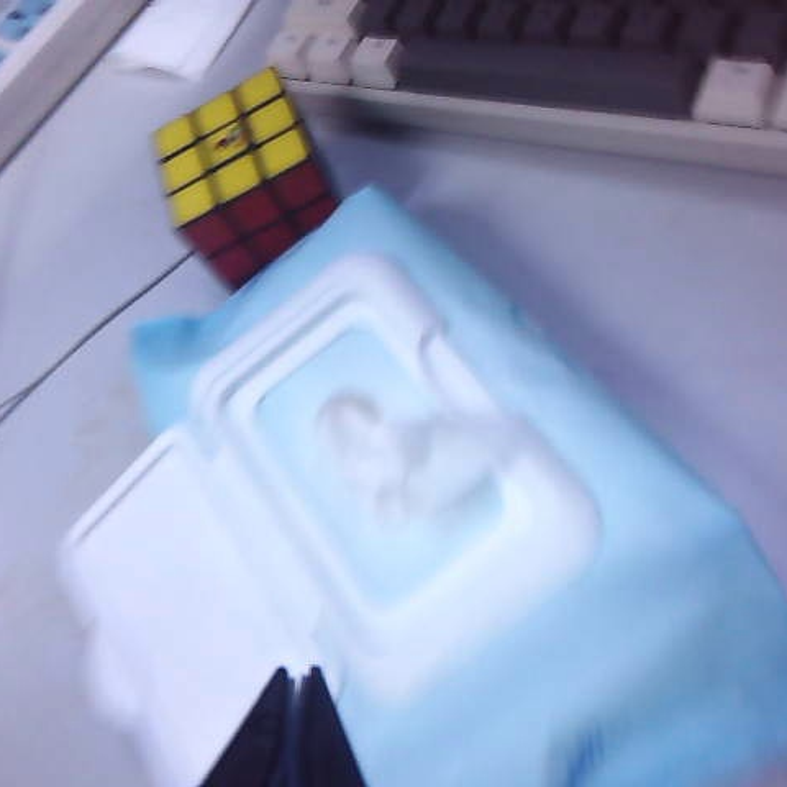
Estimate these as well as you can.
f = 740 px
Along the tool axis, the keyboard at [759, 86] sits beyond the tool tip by 19.4 centimeters.
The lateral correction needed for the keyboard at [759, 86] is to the right.
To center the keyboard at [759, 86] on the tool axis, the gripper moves 13.0 centimeters right and 4.0 centimeters up.
